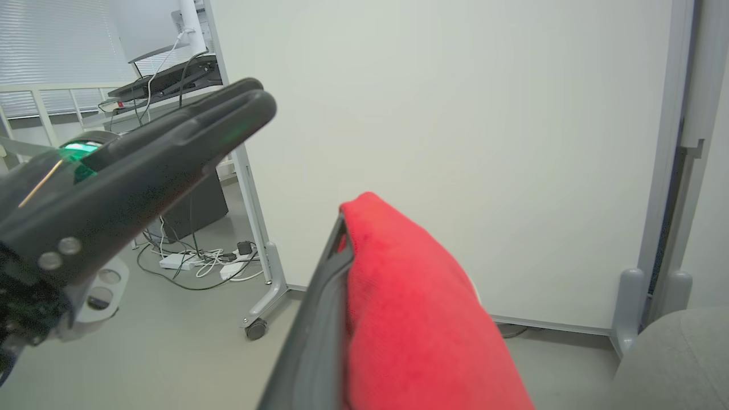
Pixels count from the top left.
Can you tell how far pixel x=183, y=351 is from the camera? approx. 85.3 cm
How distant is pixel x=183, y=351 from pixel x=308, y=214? approx. 58.5 cm
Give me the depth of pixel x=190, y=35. approx. 108.4 cm
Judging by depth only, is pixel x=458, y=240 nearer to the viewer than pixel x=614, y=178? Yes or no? no
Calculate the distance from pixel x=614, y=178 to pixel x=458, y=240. approx. 32.9 cm
